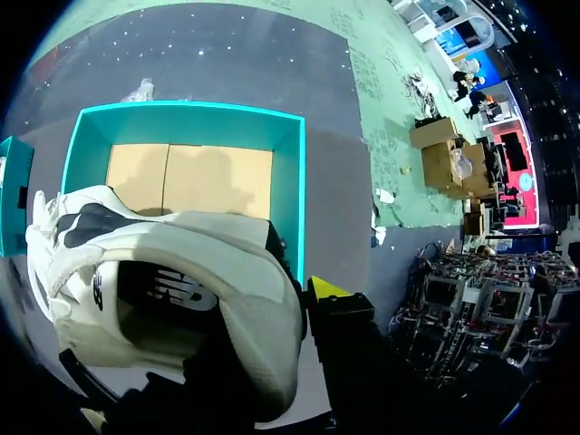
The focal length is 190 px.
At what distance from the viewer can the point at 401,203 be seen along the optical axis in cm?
166.2

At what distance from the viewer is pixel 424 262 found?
1.66 meters

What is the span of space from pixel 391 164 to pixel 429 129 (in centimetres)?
74.3

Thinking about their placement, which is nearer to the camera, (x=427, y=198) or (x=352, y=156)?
(x=352, y=156)

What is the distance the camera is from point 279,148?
1.094 ft

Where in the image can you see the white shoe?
(164,273)

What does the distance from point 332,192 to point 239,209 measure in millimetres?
213

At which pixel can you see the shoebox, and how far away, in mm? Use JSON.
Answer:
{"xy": [290, 181], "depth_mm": 279}

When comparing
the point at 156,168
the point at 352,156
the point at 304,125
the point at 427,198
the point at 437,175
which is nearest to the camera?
the point at 304,125

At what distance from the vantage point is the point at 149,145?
277mm

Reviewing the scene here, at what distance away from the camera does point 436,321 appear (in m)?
1.22

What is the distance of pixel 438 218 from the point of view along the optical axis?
2.02 meters

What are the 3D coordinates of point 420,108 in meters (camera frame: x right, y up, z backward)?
(1.826, 1.449, -2.047)

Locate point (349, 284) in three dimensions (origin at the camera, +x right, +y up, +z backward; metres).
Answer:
(0.140, -0.192, -0.449)

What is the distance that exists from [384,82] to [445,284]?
7.601 feet

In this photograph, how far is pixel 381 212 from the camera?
5.019ft

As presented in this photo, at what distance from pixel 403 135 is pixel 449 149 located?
57.5cm

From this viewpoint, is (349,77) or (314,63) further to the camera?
(349,77)

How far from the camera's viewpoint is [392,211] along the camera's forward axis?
1597mm
